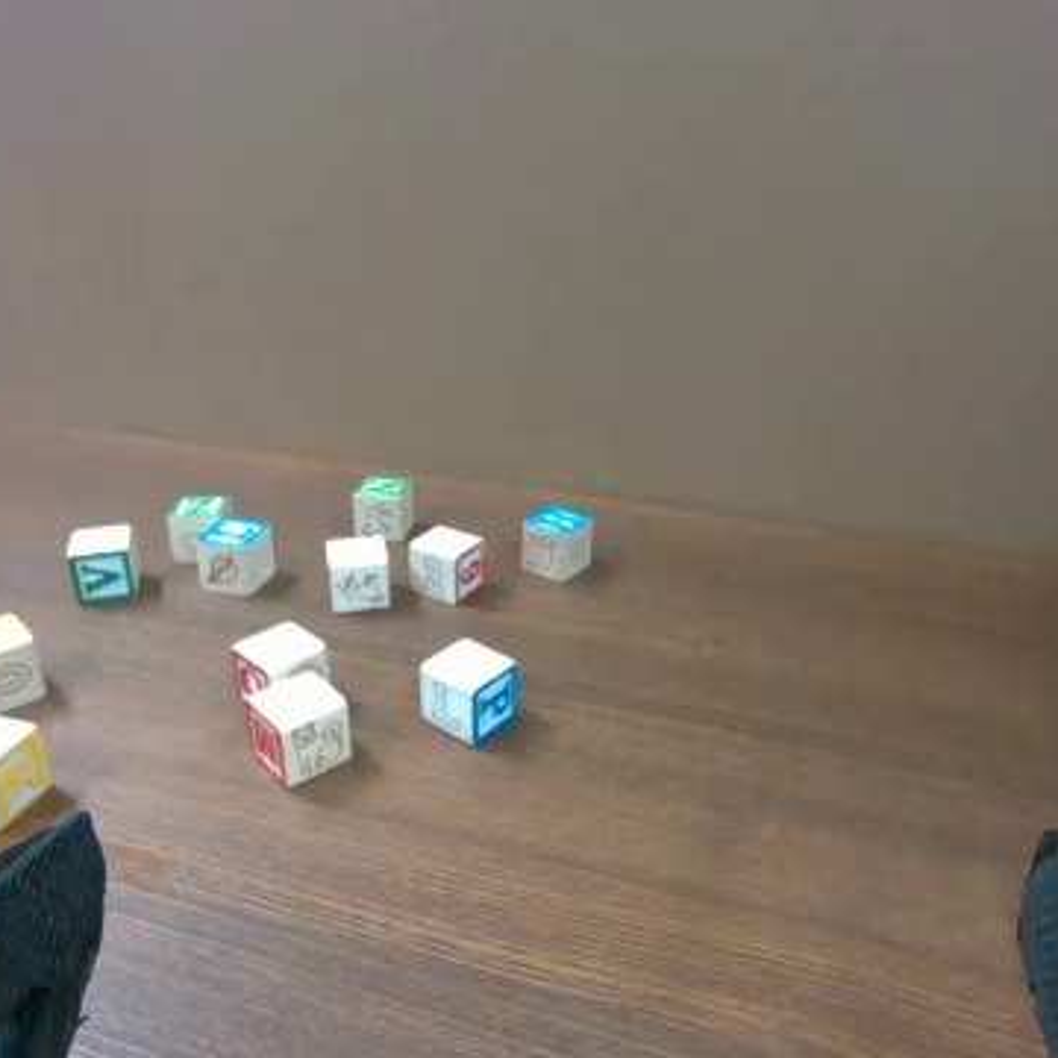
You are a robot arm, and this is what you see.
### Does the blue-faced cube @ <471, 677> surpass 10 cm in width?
no

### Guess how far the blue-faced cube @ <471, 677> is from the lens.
Close to 0.397 m.

